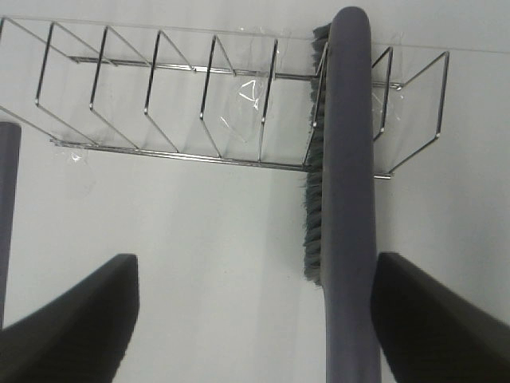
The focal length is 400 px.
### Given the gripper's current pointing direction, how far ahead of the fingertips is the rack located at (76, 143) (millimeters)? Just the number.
268

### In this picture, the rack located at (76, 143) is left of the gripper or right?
left

